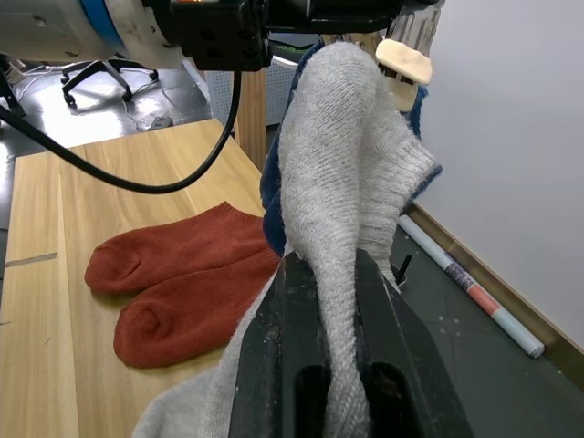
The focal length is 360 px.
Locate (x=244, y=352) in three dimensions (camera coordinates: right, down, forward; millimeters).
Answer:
(-8, 23, 61)

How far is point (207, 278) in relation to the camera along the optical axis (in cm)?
32.1

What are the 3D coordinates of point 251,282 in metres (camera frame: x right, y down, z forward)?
(-0.036, 0.058, 0.319)

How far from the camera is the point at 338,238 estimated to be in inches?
2.99

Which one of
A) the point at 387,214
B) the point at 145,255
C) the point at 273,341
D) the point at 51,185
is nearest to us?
the point at 273,341

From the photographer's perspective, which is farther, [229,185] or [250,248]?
[229,185]

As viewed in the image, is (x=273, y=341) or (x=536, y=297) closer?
(x=273, y=341)

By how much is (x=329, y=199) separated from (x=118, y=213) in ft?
1.222

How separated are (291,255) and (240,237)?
11.22 inches

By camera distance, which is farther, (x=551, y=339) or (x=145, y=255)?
(x=551, y=339)

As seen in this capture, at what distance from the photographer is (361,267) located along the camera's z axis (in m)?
0.076

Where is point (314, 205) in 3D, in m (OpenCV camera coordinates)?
(0.005, -0.003, 0.080)

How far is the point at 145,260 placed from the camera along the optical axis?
33.2 centimetres

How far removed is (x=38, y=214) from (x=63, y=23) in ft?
1.036

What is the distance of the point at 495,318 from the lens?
100.8 cm

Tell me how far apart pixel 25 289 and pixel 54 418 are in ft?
0.428

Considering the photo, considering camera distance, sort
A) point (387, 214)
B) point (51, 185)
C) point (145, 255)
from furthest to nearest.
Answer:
point (51, 185) > point (145, 255) > point (387, 214)

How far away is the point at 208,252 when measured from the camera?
345 millimetres

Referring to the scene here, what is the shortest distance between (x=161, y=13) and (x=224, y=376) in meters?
0.135

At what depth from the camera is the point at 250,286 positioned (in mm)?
315

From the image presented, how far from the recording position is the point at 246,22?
0.136m

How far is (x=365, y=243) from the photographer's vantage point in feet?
0.323

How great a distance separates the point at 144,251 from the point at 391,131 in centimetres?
29.7
